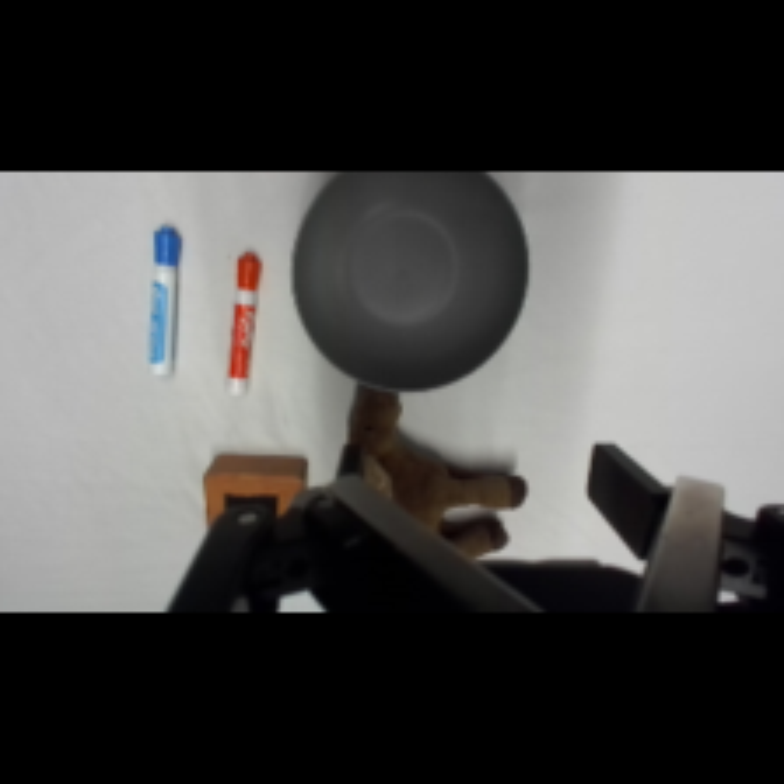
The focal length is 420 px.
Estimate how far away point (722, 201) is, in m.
0.369
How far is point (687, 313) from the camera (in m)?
0.402
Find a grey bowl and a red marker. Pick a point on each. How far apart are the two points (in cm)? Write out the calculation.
Grey bowl: pixel (407, 281), depth ~ 37.0 cm
Red marker: pixel (250, 278), depth ~ 35.3 cm
Offset in the image plane ~ 13.2 cm
Depth offset = 37.0 - 35.3 = 1.7 cm
Total distance = sqrt(offset in the image plane**2 + depth offset**2) = sqrt(13.2**2 + 1.7**2) = 13.3 cm
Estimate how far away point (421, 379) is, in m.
0.352
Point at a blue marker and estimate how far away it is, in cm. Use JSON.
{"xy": [166, 239], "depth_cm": 34.0}
